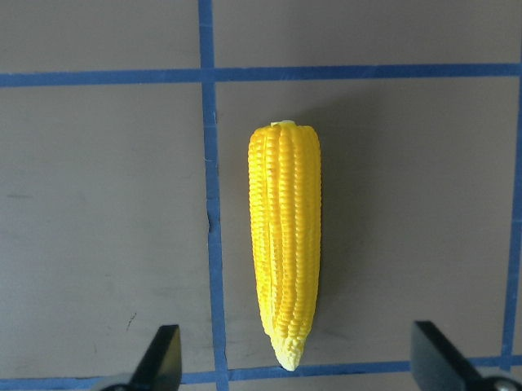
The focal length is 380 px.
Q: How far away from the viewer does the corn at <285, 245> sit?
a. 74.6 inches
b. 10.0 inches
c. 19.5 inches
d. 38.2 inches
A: b
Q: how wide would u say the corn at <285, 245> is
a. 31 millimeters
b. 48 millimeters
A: b
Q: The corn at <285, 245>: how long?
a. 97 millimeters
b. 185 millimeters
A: b
